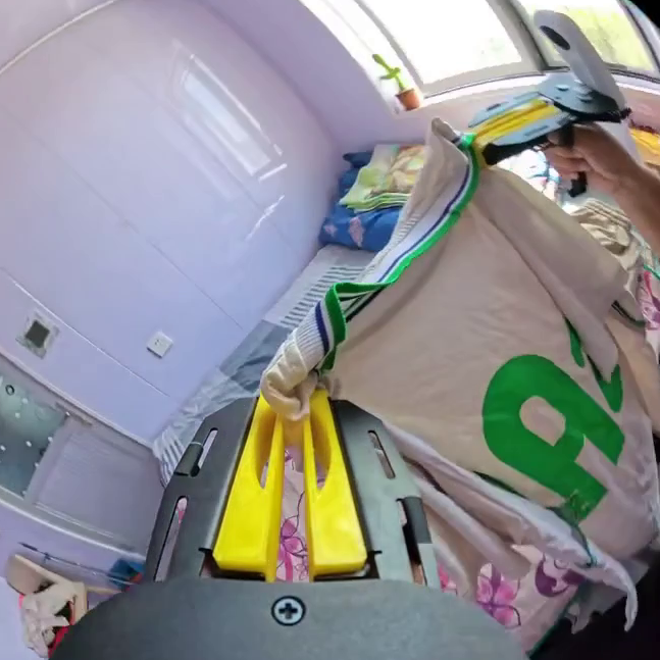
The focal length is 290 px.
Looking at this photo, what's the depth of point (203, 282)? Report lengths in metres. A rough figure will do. 1.61 m from the camera.
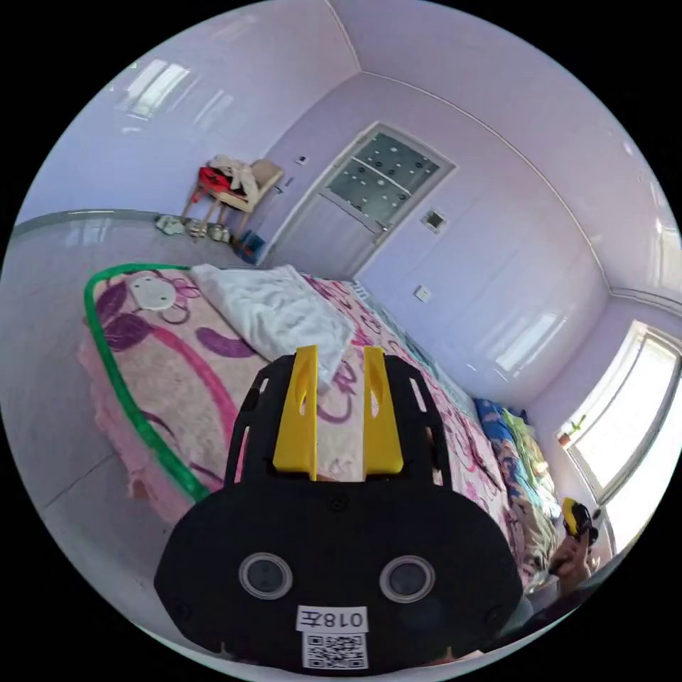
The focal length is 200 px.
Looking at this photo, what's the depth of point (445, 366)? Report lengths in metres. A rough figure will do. 1.88 m from the camera.
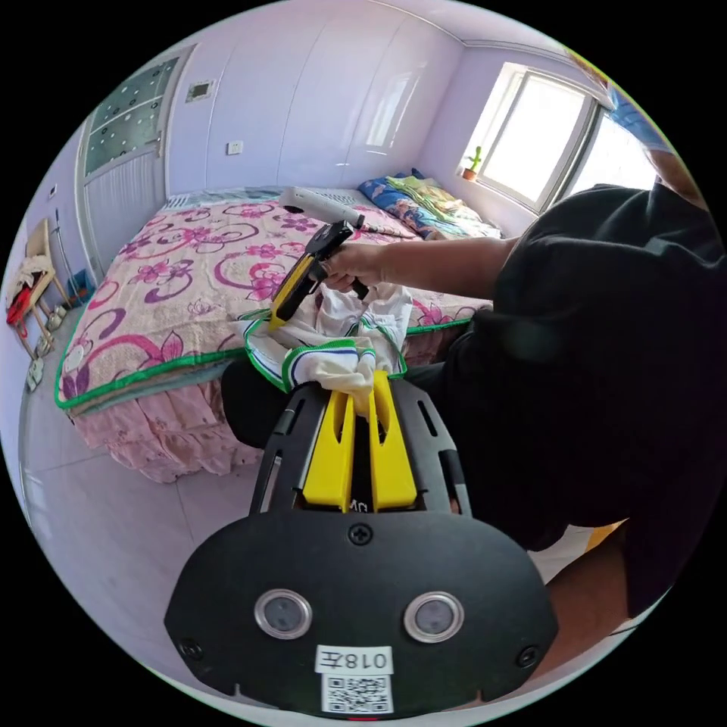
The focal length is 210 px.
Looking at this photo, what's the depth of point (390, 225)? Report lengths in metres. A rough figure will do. 1.14 m from the camera.
